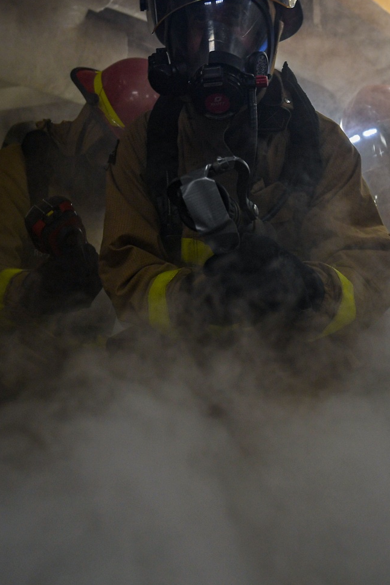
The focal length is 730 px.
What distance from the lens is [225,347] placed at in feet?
5.75

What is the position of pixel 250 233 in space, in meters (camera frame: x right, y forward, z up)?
(0.12, 1.56, 0.13)

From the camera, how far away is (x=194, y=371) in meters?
1.76

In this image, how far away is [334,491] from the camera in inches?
60.4

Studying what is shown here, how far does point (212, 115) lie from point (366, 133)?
1.41 metres

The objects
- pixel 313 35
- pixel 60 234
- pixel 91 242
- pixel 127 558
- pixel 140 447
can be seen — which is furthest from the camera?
pixel 313 35

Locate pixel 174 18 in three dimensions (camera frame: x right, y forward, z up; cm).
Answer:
(-6, 206, 77)

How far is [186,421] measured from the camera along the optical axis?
1701mm

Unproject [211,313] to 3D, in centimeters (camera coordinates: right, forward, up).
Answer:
(4, 160, -5)

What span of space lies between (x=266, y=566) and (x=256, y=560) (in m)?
0.02

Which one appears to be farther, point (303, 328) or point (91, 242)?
point (91, 242)

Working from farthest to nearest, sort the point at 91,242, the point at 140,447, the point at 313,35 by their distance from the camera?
the point at 313,35 > the point at 91,242 > the point at 140,447

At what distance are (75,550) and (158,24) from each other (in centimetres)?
147

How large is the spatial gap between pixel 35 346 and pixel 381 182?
5.18 feet

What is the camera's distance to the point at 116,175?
6.43 ft

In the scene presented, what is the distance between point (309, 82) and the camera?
3.65m

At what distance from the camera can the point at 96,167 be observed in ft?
8.47

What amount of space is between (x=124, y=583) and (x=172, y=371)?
57 cm

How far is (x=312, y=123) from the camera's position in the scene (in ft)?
6.46

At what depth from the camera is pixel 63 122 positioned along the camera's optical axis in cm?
271

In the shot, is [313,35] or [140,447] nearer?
[140,447]

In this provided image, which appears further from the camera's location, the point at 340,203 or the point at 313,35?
the point at 313,35

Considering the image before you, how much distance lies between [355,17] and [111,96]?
5.05 ft
